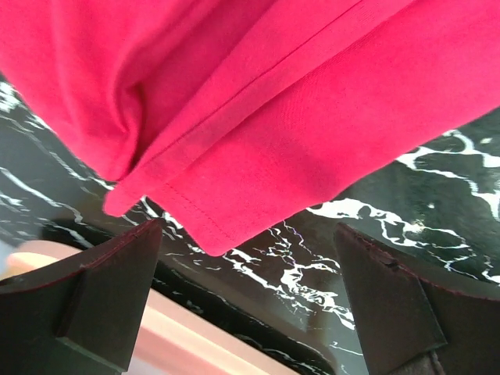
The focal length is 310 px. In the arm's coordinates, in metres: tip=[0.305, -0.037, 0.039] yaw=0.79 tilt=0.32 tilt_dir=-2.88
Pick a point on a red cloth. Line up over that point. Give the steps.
Red cloth: pixel (237, 112)
Where the gripper would land: (261, 194)
Gap right in the image ≈ -0.011 m
Gap up in the image ≈ 0.051 m
Image right, in the arm's axes = (cos(yaw), sin(yaw)) = (cos(0.79), sin(0.79)) = (0.704, 0.710)
Image up, in the arm's axes = (-sin(yaw), cos(yaw)) = (-0.710, 0.704)
Move = gap right × image right + gap up × image up = -0.011 × (0.704, 0.710) + 0.051 × (-0.710, 0.704) = (-0.044, 0.028) m
Target = tip + move = (0.305, -0.037) + (-0.044, 0.028) = (0.261, -0.009) m
Distance to move = √((-0.044)² + 0.028²) = 0.052 m
Lined up to begin with (within 0.02 m)? 0.052 ≥ 0.02, so no
